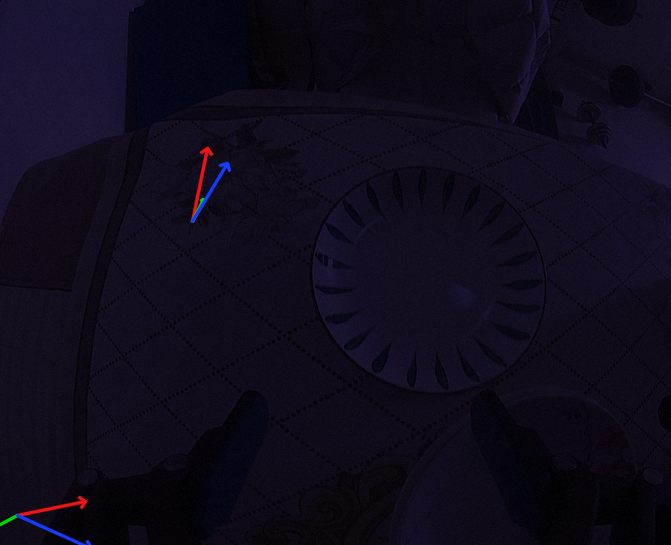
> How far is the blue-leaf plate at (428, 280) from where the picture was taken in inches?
about 10.2 in
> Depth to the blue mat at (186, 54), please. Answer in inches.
about 24.5 in
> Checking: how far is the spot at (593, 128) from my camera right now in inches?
about 43.7 in
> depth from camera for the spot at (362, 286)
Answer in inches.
about 10.2 in
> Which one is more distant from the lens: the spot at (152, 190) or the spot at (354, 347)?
the spot at (152, 190)
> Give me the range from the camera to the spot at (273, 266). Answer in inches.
about 10.9 in
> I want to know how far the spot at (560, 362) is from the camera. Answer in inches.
about 8.9 in
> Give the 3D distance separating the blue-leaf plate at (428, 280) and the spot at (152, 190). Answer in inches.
about 11.9 in
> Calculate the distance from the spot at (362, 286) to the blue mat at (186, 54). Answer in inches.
about 30.0 in
